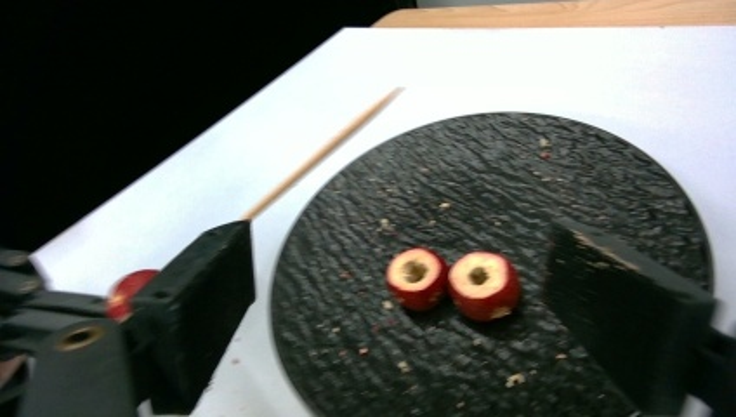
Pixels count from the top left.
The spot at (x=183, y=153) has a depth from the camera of 49 centimetres.
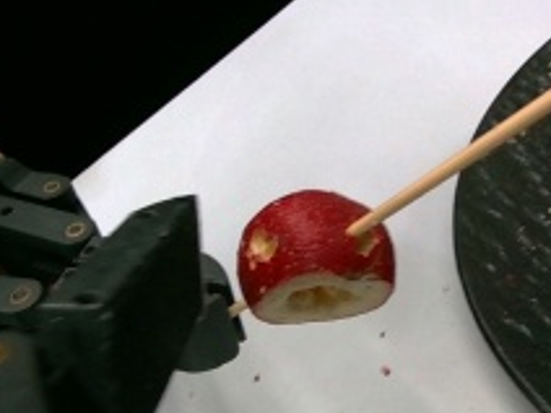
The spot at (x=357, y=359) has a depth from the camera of 20 centimetres.
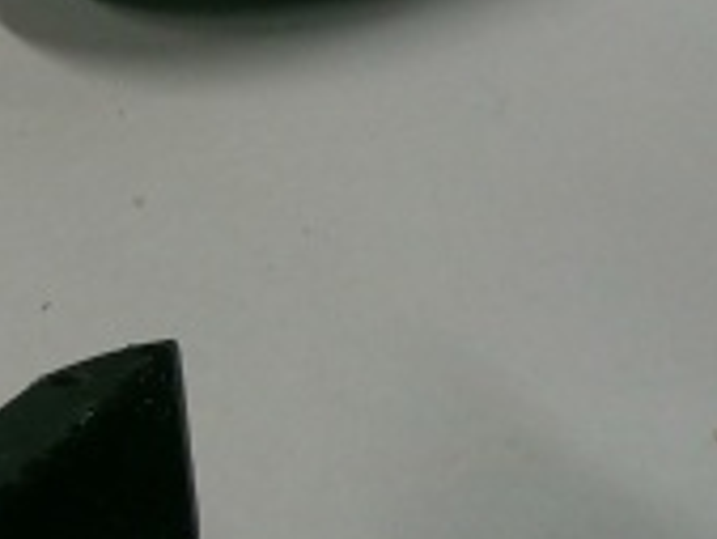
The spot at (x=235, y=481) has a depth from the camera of 14 centimetres.
